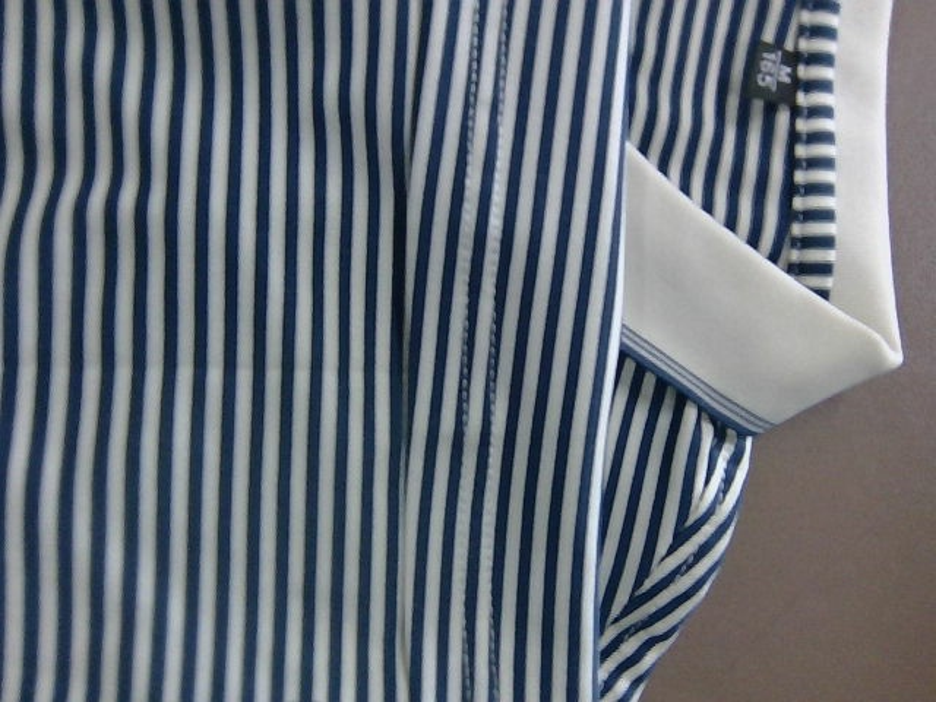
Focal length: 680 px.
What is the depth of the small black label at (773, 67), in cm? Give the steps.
True size ≈ 1.3 cm
Edges: (769, 100), (777, 48)
Size in the image = sqrt((777 - 769)^2 + (100 - 48)^2) = 53 px
Depth = focal length * true size / size in the image = 680 * 1.3 / 53 = 16.7 cm
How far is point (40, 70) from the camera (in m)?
0.142
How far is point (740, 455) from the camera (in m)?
0.172
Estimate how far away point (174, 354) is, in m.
0.147
